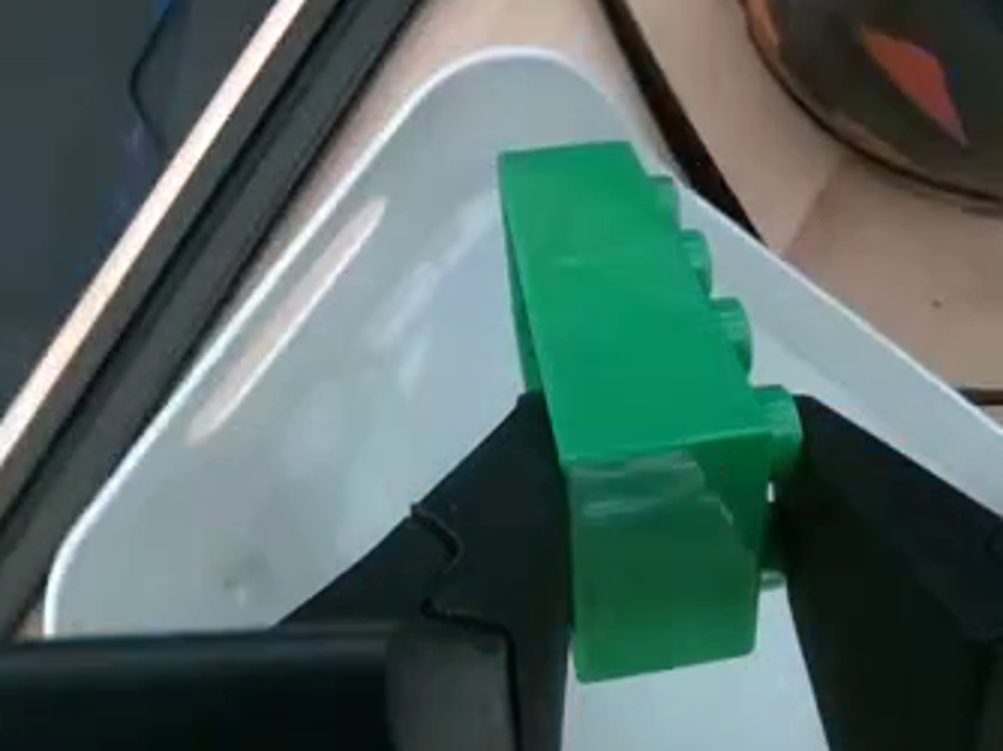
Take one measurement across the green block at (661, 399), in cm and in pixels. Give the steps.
True size ≈ 6.5 cm
Edges: (617, 143), (708, 661)
Apparent size = √((708 − 617)² + (661 − 143)²) = 526 px
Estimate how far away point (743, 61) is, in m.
0.25
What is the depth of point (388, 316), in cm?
23.5
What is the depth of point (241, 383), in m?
0.19
